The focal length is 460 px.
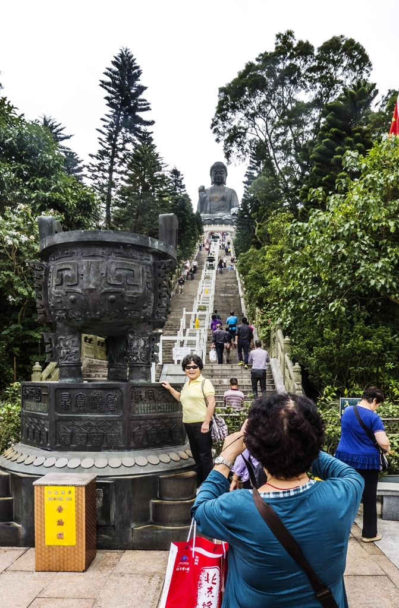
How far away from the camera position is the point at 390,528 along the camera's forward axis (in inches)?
179

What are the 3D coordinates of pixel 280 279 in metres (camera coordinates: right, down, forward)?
(2.13, -0.65, 12.12)

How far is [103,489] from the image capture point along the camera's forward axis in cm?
389

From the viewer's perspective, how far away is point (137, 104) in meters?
25.5

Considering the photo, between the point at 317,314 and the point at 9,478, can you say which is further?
the point at 317,314

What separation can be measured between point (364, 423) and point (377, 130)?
54.8 ft

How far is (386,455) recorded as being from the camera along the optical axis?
5.65m

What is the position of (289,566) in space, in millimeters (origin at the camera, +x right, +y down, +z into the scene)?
(277, 806, 1421)

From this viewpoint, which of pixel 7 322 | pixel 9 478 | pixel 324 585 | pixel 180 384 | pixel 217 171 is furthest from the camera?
pixel 217 171

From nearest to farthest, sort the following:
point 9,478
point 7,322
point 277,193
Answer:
point 9,478 → point 7,322 → point 277,193

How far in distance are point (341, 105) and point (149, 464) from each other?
16519 mm

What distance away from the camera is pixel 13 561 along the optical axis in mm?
3553

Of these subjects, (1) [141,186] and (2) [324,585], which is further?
(1) [141,186]

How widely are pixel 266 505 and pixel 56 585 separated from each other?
2.44 meters

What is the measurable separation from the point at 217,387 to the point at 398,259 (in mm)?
4981

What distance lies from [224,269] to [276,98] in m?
12.3

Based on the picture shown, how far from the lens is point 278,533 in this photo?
140 cm

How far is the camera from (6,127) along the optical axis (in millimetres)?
13891

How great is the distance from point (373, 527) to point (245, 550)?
317cm

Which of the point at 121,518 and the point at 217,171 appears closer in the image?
the point at 121,518

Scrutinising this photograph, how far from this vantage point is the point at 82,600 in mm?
2947

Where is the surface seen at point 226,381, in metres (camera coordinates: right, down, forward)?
(0.67, 1.93, 11.55)

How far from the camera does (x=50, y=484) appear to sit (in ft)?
11.2
